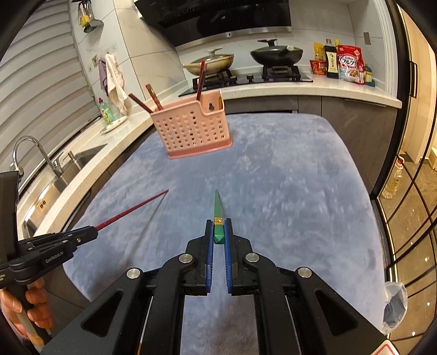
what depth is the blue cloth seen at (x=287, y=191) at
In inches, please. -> 11.7 inches
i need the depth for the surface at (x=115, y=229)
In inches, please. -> 12.6 inches
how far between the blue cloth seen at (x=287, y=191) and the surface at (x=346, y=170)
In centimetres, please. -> 15.8 centimetres
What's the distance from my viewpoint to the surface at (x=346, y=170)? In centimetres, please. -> 29.2 centimetres
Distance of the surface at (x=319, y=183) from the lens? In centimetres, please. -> 29.0 centimetres
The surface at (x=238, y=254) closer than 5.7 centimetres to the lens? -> nope
